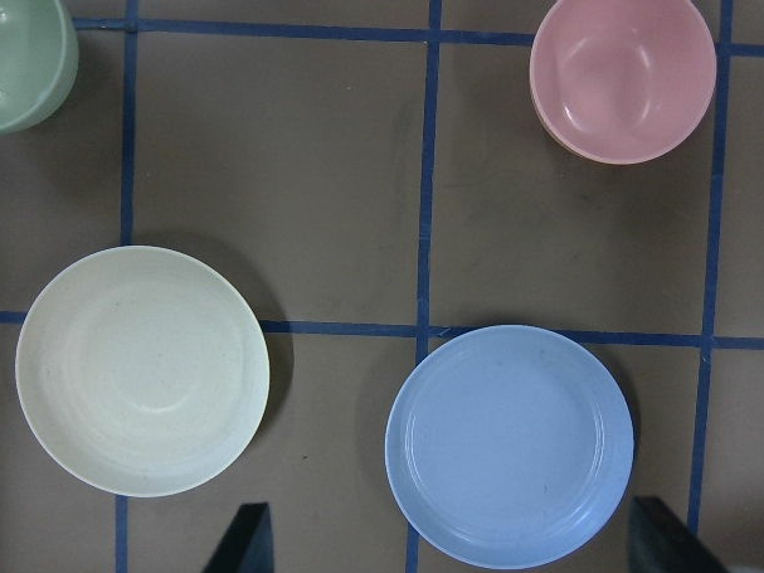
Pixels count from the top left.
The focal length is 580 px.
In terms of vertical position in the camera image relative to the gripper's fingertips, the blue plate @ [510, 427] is further up.
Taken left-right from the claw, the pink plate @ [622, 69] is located 7 inches to the right.
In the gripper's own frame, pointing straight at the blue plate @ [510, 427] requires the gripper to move down.
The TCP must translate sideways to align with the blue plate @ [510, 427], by 3 inches to the right.
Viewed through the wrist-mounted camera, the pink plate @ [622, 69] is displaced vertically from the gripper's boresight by 9 inches up.
